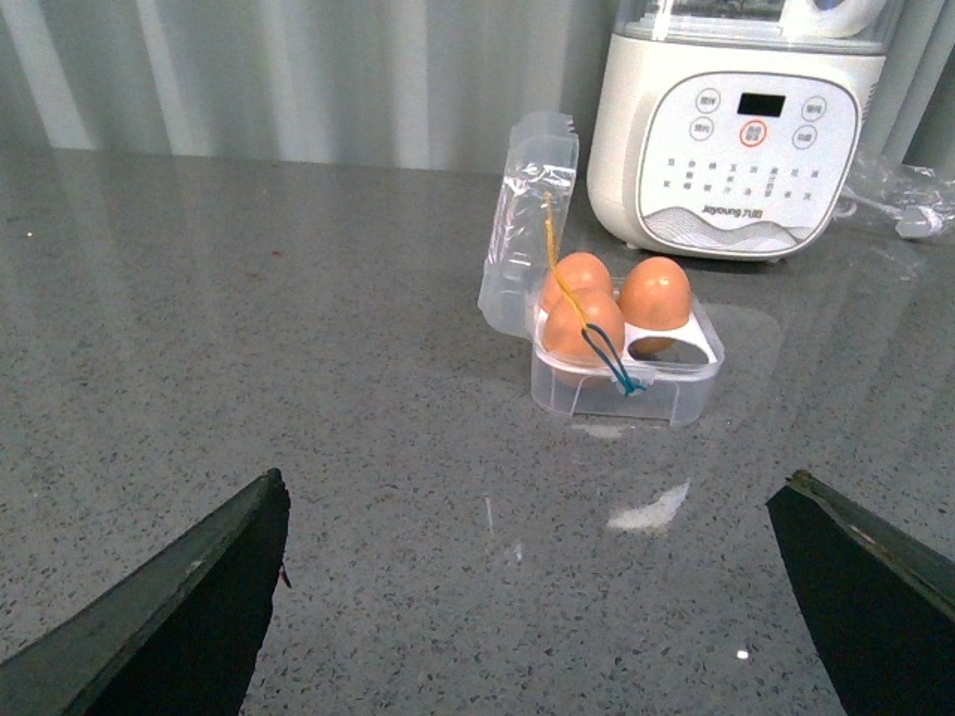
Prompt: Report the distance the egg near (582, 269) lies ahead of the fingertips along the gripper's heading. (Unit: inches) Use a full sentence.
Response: To be level with the egg near (582, 269), the gripper must still advance 9.4 in.

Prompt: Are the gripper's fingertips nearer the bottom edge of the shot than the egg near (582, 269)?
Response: Yes.

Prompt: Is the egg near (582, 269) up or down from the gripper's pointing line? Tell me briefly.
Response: It's down in the gripper's frame.

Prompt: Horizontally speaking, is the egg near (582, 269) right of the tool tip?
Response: yes

